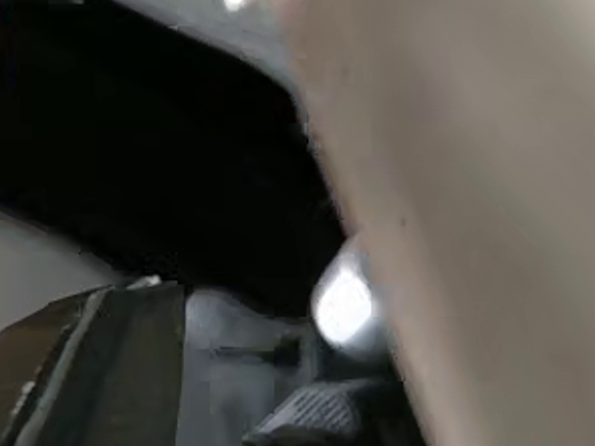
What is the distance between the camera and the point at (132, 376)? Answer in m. About 0.080 m from the camera.
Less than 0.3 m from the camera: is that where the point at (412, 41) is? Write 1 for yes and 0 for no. 1
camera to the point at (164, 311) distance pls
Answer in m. Estimated at 0.092 m.
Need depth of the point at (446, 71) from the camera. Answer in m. Looks like 0.224 m.
